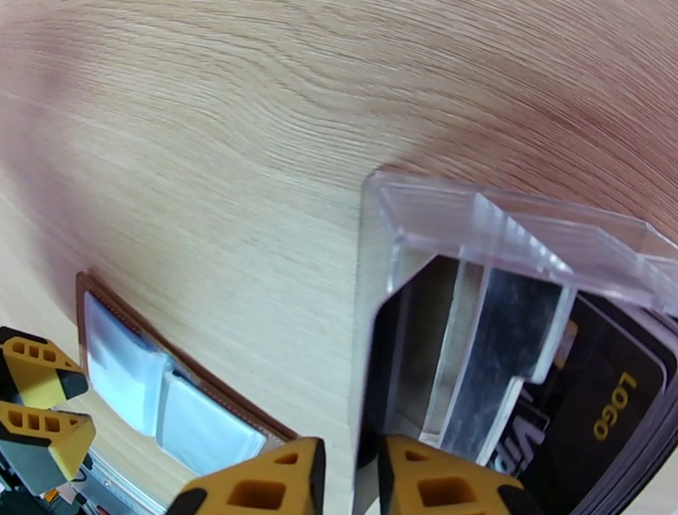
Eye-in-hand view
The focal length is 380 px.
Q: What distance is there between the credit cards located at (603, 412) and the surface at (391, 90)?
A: 9.8 cm
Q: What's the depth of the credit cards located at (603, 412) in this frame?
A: 5.3 cm
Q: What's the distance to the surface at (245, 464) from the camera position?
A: 7.1 cm
